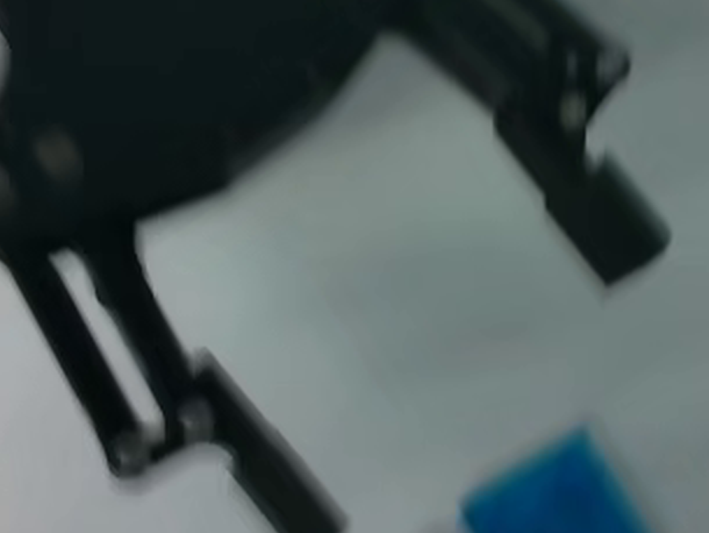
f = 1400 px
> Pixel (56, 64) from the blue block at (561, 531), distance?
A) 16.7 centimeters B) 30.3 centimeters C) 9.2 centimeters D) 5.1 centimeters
A
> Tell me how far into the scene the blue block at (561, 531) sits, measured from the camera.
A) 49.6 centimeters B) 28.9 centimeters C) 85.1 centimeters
B
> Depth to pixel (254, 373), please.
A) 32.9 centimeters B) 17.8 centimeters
A
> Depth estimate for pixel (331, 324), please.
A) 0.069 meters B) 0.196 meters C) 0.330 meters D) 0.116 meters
C
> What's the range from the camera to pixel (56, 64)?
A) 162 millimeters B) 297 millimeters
A
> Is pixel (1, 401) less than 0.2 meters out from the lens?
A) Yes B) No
B
